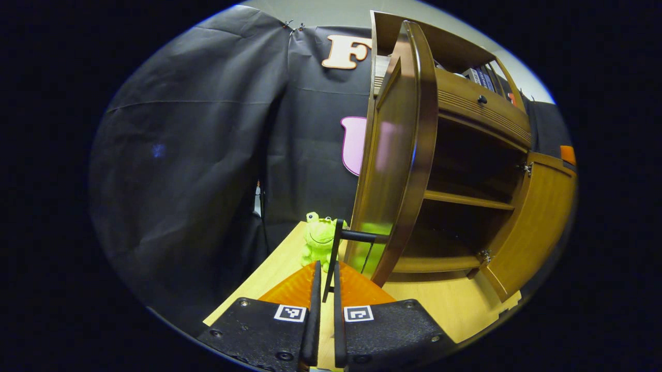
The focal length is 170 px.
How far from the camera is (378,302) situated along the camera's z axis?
0.218 feet

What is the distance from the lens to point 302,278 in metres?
0.095

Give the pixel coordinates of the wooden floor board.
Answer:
(454, 305)

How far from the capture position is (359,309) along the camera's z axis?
5.6cm

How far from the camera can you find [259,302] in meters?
0.057

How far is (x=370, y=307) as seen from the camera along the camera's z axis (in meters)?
0.056

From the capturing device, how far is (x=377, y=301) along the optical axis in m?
0.067

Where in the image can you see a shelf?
(465,199)

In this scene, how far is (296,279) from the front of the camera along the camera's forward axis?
0.093 metres
